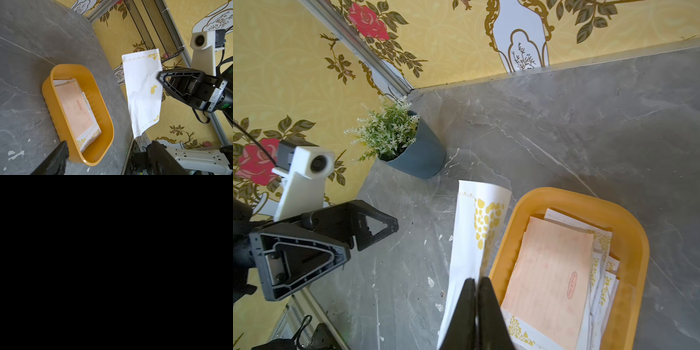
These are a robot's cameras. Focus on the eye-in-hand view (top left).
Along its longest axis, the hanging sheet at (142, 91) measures 13.6cm.
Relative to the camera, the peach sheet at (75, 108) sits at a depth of 32.0cm.
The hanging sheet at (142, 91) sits 19.5cm from the camera.
